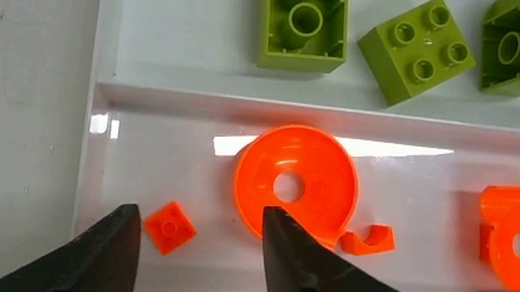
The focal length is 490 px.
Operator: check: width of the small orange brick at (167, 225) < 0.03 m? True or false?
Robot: True
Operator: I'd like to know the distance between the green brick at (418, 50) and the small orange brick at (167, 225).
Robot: 0.120 m or so.
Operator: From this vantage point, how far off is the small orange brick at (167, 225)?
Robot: It's 0.193 m away.
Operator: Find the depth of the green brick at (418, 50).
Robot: 0.190 m, roughly.
